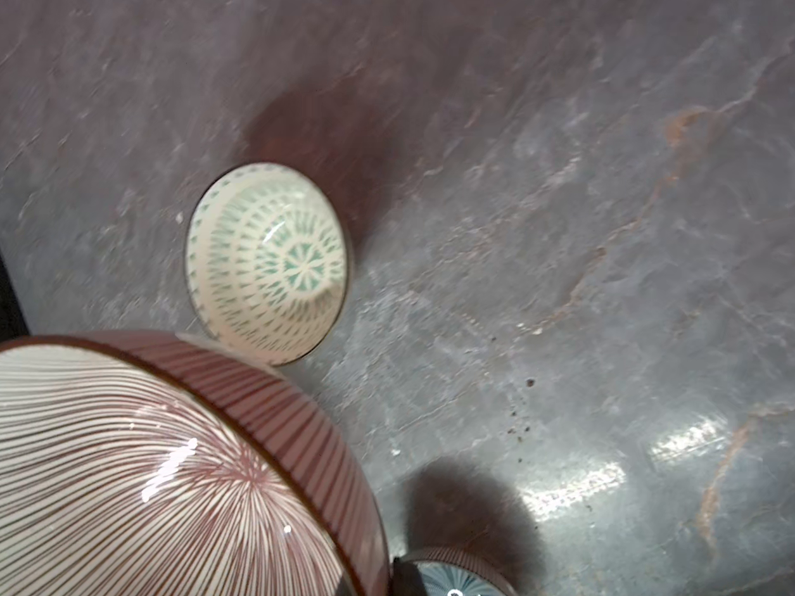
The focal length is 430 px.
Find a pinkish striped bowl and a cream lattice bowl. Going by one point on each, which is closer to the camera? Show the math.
Pinkish striped bowl: at (161, 499), depth ≈ 13.1 cm
Cream lattice bowl: at (266, 256), depth ≈ 31.4 cm
Compare the depths: 13.1 < 31.4
Closer: pinkish striped bowl
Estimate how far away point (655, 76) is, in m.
0.230
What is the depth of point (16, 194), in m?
0.413
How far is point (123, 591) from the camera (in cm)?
12.5
